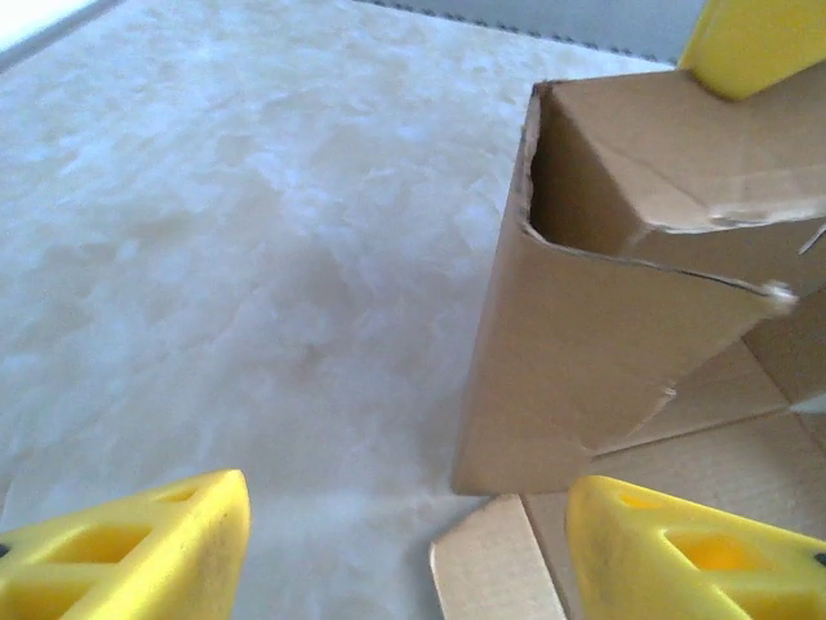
### In this wrist-cam shot, is the cardboard seen at (666,200) right of the fingers? Answer in JSON.
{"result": true}

### Checking: how far is the cardboard seen at (666,200) from my camera right now? Use cm. Answer in JSON.
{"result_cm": 10.6}

